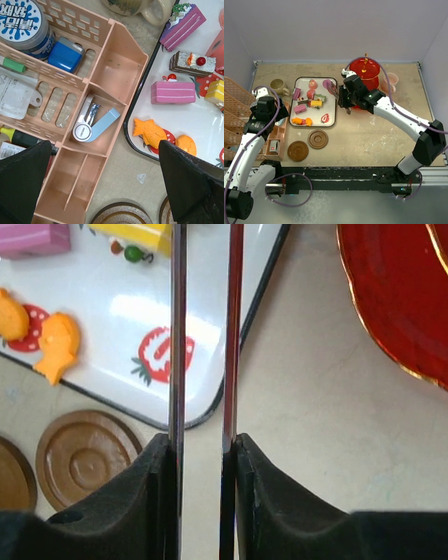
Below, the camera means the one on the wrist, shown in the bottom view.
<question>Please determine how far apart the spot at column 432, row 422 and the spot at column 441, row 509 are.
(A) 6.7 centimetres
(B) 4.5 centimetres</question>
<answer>(A)</answer>
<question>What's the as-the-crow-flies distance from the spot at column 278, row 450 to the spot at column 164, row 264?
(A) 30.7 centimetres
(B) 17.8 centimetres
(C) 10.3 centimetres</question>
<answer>(B)</answer>
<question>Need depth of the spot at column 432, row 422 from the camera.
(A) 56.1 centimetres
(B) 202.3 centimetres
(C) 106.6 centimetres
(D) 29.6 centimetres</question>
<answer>(D)</answer>
